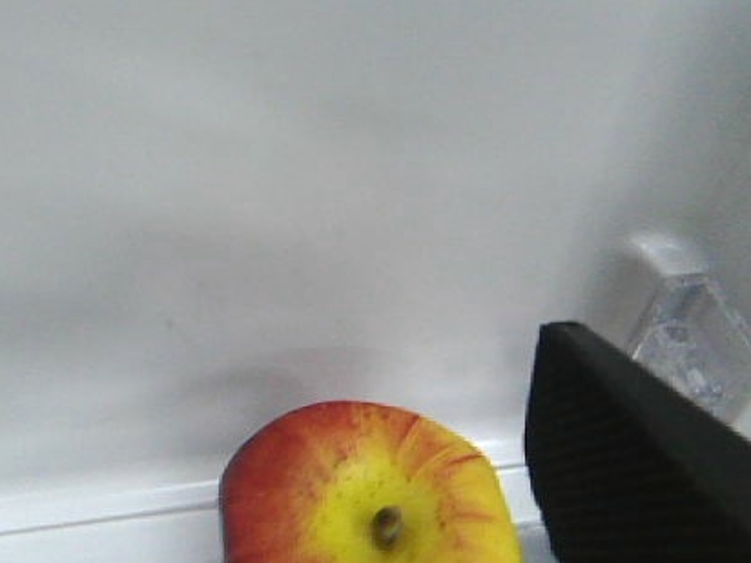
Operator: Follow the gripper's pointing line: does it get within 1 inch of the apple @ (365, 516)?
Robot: no
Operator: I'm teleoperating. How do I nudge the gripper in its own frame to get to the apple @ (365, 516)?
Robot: 0.023 metres right, 0.067 metres down, 0.049 metres forward
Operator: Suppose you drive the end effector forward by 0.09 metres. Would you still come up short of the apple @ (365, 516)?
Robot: no
